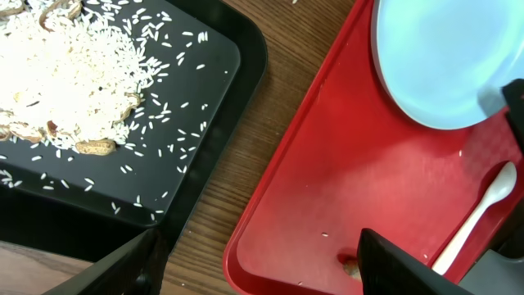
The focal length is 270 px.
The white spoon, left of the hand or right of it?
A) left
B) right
B

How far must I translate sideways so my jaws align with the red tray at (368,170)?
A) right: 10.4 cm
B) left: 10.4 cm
A

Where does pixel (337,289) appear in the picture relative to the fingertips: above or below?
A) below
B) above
A

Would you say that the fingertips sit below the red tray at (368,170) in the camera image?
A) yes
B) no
A

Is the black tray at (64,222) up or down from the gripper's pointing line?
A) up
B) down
B

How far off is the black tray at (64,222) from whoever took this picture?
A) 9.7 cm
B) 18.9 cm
B

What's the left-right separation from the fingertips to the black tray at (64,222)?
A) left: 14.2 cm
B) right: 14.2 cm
A

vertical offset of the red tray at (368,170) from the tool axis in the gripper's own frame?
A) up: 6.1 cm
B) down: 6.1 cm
B

